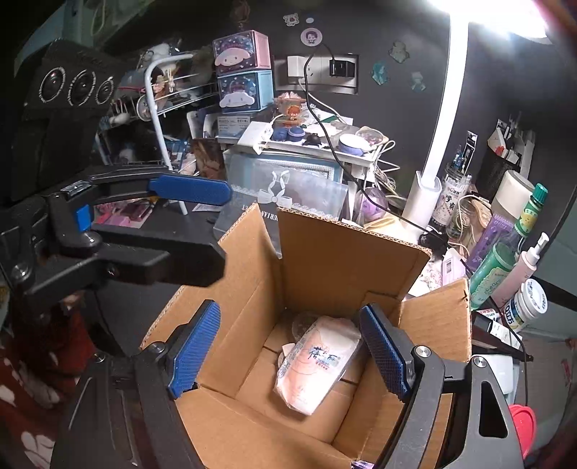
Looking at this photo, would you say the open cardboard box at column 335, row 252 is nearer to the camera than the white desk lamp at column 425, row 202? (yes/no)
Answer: yes
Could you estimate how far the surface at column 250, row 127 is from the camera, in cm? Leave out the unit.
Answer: 36.5
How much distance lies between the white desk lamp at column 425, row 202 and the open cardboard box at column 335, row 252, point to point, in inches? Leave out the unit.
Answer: 9.7
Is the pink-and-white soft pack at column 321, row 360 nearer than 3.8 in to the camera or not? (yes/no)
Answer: no
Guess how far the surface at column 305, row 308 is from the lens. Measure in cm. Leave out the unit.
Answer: 28.1
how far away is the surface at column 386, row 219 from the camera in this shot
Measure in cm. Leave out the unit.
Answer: 40.0
